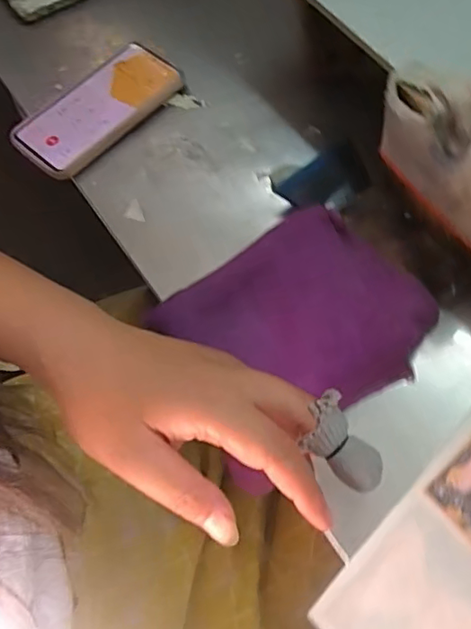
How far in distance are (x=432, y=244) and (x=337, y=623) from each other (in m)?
0.274

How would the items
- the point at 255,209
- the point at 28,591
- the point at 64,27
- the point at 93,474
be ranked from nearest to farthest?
the point at 28,591, the point at 93,474, the point at 255,209, the point at 64,27

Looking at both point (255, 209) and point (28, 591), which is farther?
point (255, 209)

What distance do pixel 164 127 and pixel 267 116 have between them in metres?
0.098

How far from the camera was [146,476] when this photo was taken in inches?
10.80

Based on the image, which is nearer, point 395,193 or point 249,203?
point 395,193

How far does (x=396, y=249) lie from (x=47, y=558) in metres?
0.304

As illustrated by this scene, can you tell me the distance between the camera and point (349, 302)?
409 mm

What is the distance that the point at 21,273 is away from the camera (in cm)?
35.5

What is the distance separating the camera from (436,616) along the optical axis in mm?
352

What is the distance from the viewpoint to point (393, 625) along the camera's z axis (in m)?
0.356

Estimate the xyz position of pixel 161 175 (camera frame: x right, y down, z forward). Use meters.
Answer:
(-0.063, -0.131, 0.527)

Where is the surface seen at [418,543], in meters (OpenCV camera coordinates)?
(0.126, 0.154, 0.369)

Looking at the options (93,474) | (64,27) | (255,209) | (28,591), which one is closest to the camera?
(28,591)

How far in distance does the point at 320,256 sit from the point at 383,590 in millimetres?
237

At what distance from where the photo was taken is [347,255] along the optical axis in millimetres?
425

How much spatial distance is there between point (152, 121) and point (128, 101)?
31mm

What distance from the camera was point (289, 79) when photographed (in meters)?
0.525

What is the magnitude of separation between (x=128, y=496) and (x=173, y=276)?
18.4 cm

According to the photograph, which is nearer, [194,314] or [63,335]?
[63,335]

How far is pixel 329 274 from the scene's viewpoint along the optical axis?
0.422 m

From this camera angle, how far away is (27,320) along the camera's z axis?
1.044 feet

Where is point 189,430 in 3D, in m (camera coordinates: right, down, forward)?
(-0.019, 0.053, 0.272)
